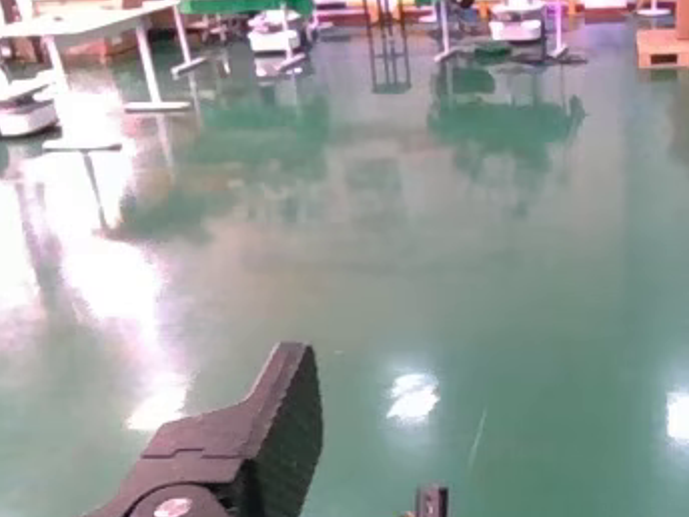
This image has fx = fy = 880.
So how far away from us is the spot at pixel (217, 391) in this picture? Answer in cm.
Approximately 257.8 cm.

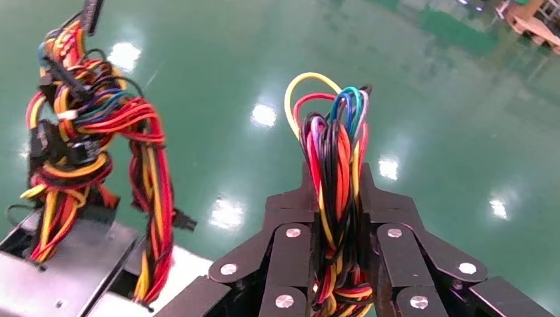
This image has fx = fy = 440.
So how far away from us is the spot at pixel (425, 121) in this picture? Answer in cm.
Approximately 270.5 cm.

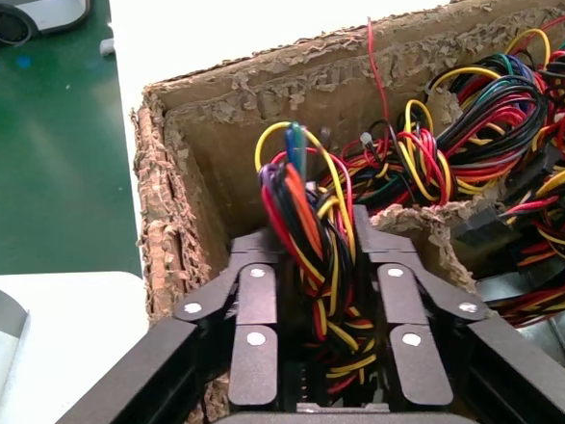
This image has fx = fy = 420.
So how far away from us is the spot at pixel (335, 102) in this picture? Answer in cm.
Approximately 21.7 cm.

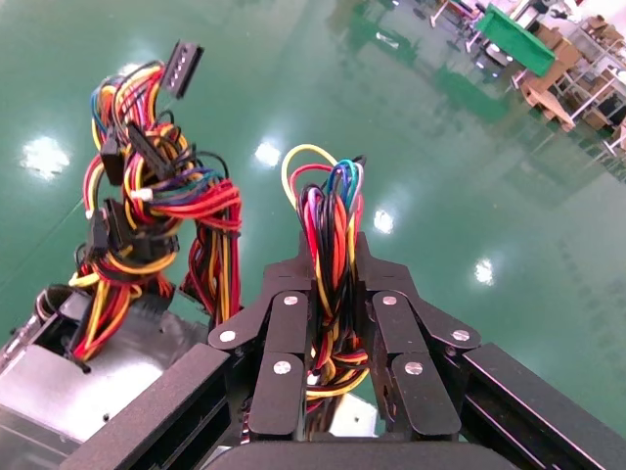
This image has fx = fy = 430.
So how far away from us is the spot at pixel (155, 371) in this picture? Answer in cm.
Approximately 22.1 cm.

